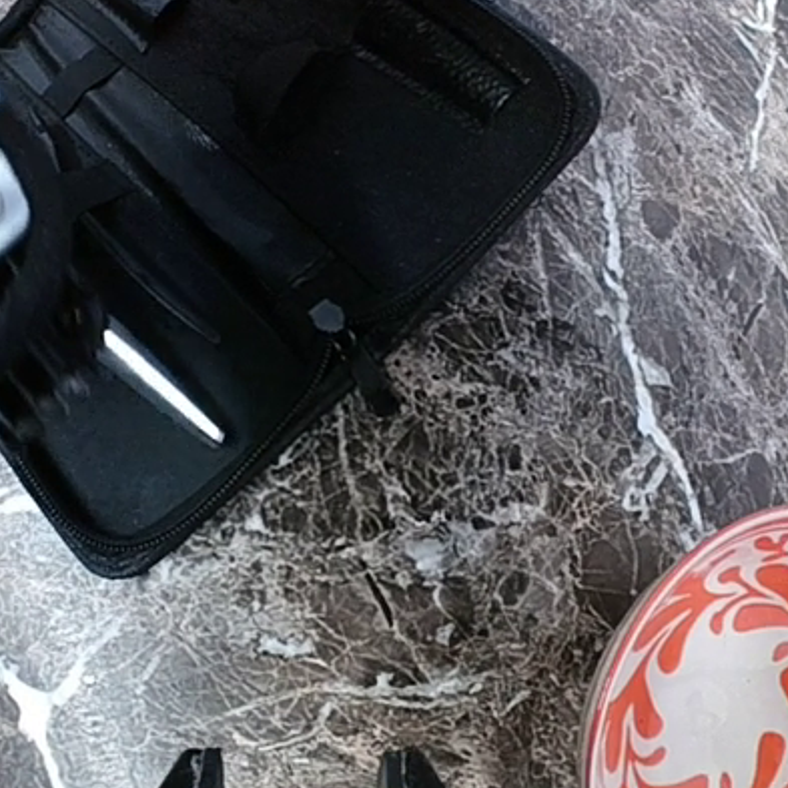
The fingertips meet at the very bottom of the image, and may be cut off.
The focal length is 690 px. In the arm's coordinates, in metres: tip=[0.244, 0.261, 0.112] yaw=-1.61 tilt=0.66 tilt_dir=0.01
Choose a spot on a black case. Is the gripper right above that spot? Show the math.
Black case: at (319, 127)
Where the gripper would land: (316, 682)
Gap right in the image ≈ 0.003 m
Gap up in the image ≈ 0.167 m
Image right, in the arm's axes = (cos(yaw), sin(yaw)) = (cos(-1.61), sin(-1.61)) = (-0.039, -0.999)
Image up, in the arm's axes = (-sin(yaw), cos(yaw)) = (0.999, -0.039)
Move = gap right * image right + gap up * image up = 0.003 * (-0.039, -0.999) + 0.167 * (0.999, -0.039) = (0.167, -0.010) m
Goal = tip + move = (0.244, 0.261) + (0.167, -0.010) = (0.411, 0.251) m
Distance to move = sqrt(0.167^2 + (-0.010)^2) = 0.167 m
Lined up (within 0.02 m)? 0.167 >= 0.02, so no
